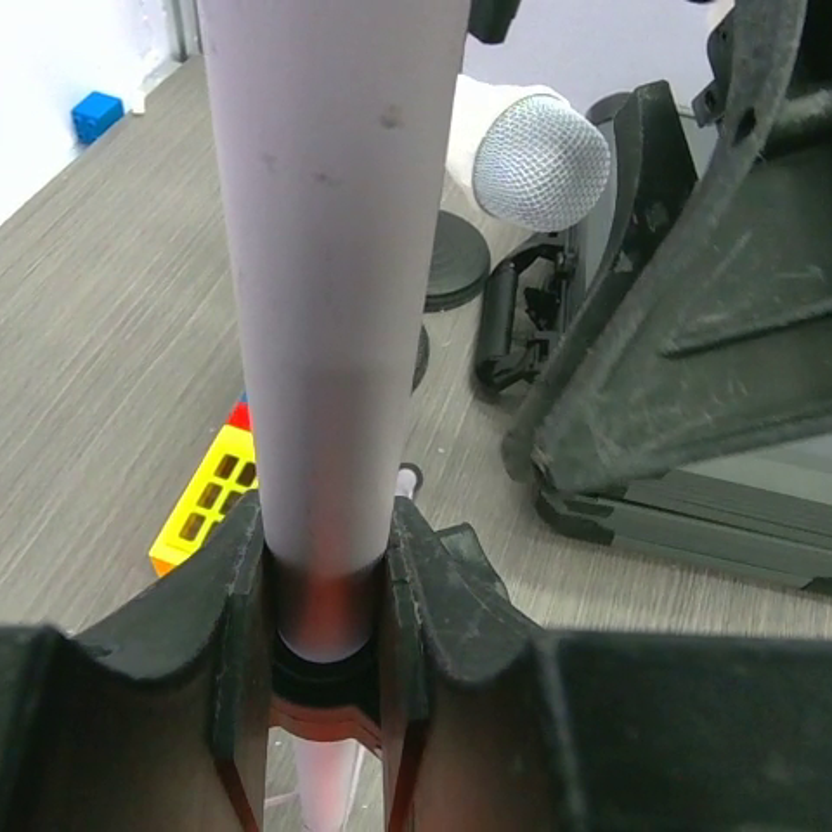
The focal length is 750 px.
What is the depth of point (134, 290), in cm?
58.0
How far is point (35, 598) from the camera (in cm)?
42.8
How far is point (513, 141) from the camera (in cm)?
26.0
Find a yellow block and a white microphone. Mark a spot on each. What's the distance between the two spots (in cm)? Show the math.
Yellow block: at (221, 484), depth: about 43.6 cm
White microphone: at (527, 163), depth: about 25.8 cm
Gap across the image: about 18.4 cm
Depth gap = 43.6 - 25.8 = 17.8 cm
Straight-line distance = sqrt(gap across the image^2 + depth gap^2) = sqrt(18.4^2 + 17.8^2) = 25.6 cm
